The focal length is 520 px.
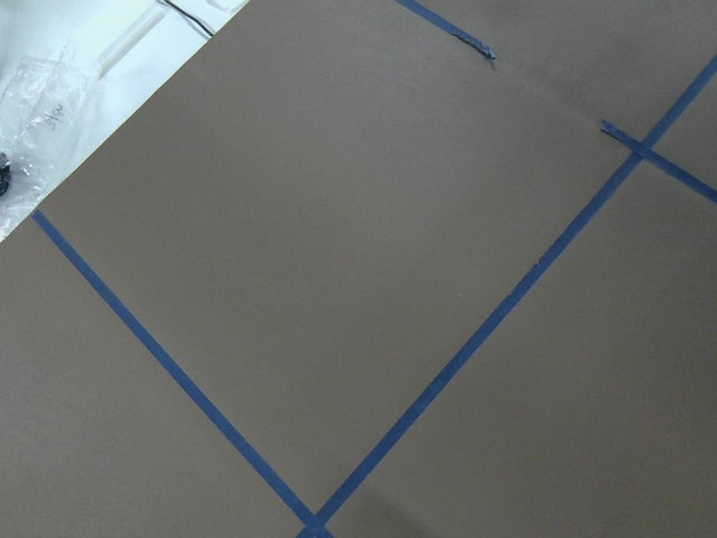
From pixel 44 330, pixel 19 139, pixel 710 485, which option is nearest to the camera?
pixel 710 485

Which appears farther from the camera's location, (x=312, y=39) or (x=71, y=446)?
(x=312, y=39)

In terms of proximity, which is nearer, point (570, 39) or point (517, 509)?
point (517, 509)

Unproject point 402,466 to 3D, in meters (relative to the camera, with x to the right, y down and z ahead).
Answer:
(0.033, 0.147, 0.394)

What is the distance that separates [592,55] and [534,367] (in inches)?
11.19

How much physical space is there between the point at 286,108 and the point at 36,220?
10.47 inches

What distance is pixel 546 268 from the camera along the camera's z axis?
0.419 meters

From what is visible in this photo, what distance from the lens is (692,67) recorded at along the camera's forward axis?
448 mm

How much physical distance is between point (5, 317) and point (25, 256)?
6.0 centimetres

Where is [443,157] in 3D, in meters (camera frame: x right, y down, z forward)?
(0.074, -0.101, 0.459)

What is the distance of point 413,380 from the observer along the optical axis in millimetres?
410

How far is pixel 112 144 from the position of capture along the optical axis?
51.5 centimetres

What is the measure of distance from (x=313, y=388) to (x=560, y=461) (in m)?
0.193

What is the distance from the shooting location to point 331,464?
40.2 cm

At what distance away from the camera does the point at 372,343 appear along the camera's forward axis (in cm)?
42.3

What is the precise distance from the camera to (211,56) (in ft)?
1.730

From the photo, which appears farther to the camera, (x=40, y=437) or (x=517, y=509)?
(x=40, y=437)

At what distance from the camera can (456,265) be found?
0.431 m

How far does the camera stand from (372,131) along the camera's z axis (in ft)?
1.564

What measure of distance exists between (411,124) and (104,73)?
1.468ft

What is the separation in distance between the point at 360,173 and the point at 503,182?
125 millimetres

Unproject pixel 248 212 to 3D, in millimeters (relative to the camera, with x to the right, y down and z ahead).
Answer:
(-101, -54, 473)

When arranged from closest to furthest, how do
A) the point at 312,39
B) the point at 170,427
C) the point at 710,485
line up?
the point at 710,485, the point at 170,427, the point at 312,39
